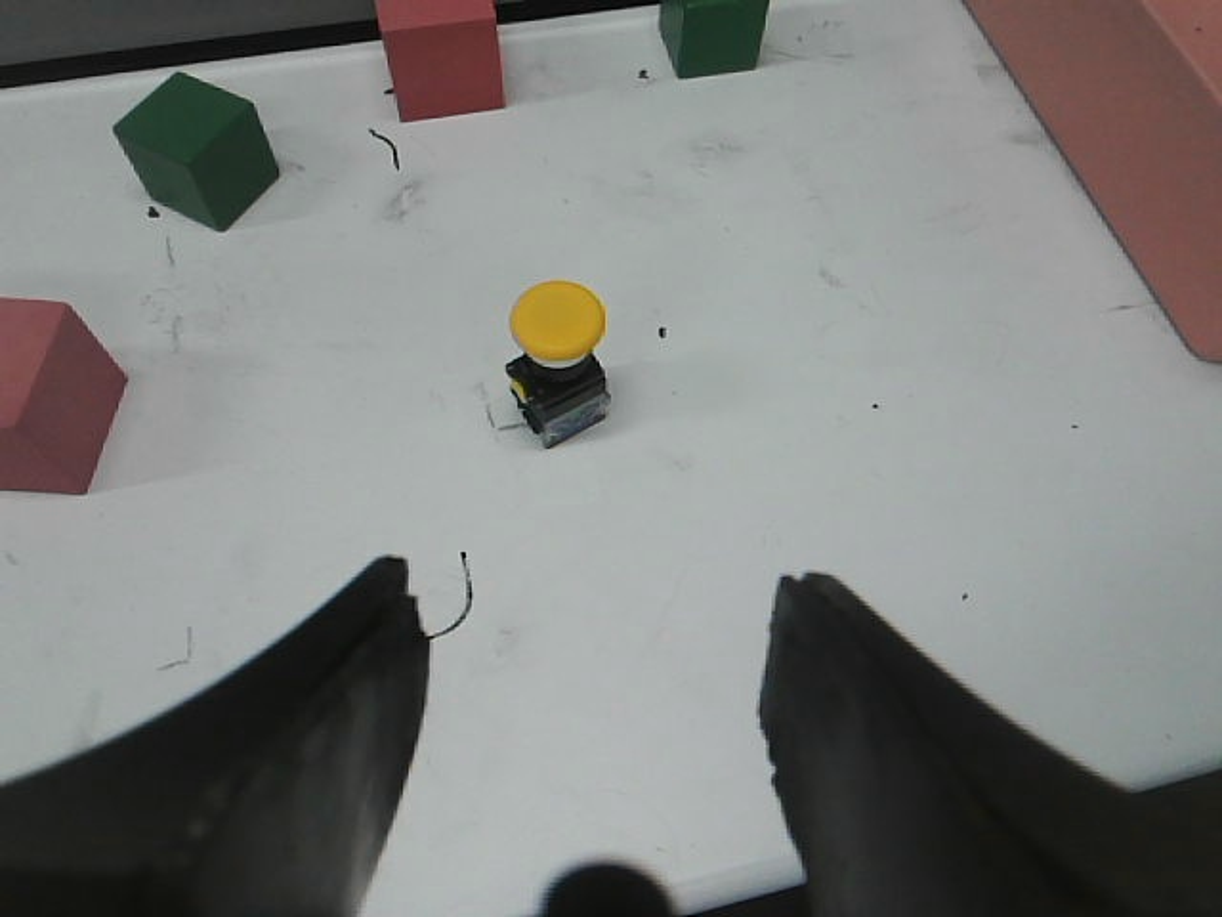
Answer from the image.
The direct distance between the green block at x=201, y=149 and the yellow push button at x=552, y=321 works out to 8 inches.
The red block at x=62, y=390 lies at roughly 15 inches from the camera.
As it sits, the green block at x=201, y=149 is 2 inches tall.
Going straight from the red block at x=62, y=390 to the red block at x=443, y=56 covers 10 inches.
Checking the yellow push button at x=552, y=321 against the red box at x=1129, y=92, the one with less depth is the yellow push button.
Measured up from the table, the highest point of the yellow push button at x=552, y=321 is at 3 inches.
